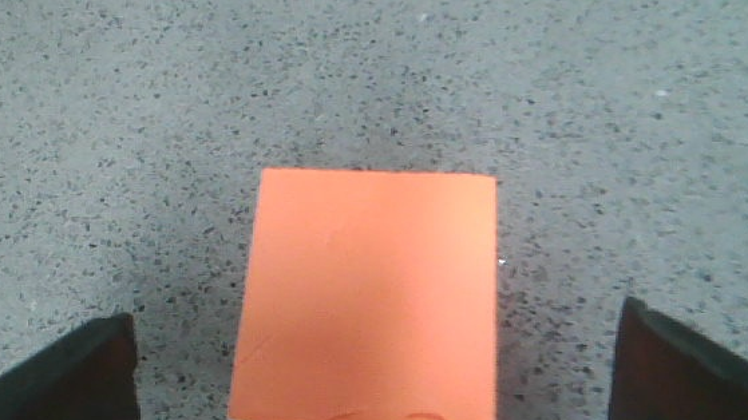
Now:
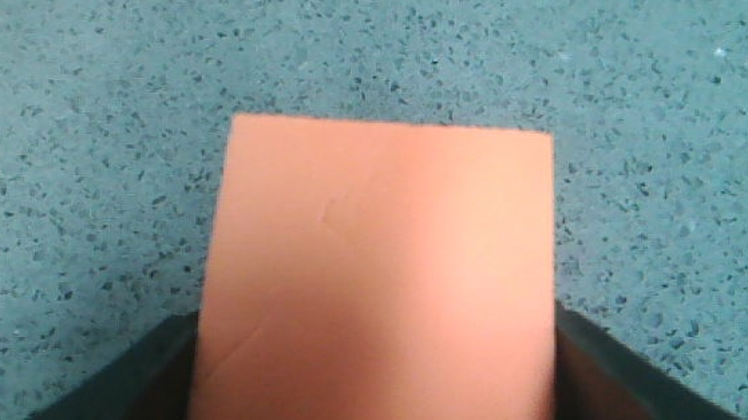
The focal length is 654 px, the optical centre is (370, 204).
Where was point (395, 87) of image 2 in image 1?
[394, 132]
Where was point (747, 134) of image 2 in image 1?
[684, 160]
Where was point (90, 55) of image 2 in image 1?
[150, 116]
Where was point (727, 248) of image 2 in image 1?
[668, 255]
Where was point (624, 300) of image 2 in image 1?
[583, 300]
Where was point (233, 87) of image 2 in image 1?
[264, 137]
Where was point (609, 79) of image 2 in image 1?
[568, 119]
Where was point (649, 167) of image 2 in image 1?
[603, 191]
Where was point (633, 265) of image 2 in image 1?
[590, 271]
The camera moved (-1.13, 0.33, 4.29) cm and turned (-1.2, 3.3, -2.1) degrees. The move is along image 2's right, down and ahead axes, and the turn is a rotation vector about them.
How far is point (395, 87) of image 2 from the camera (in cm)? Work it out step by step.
Same point in image 1: (394, 132)
Lens distortion: small
Corrected for the turn = (394, 132) rotated by (1.2, -3.3, 2.1) degrees = (359, 118)
Parallax in x = 359 - 395 = -36 px
Pixels from centre = 359 - 370 = -11 px
Depth = (focal length * move right - pixels from centre * move ahead) / parallax = (654 * (-1.13) - (-11) * 4.29) / (-36) = (-739.02 - (-47.19)) / (-36) = -691.83 / (-36) = 19.2 cm
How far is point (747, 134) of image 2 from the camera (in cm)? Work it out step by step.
Same point in image 1: (684, 160)
Lens distortion: small
Corrected for the turn = (684, 160) rotated by (1.2, -3.3, 2.1) degrees = (641, 158)
Parallax in x = 641 - 747 = -106 px
Pixels from centre = 641 - 370 = 271 px
Depth = (focal length * move right - pixels from centre * move ahead) / parallax = (654 * (-1.13) - 271 * 4.29) / (-106) = (-739.02 - 1162.59) / (-106) = -1901.61 / (-106) = 17.9 cm
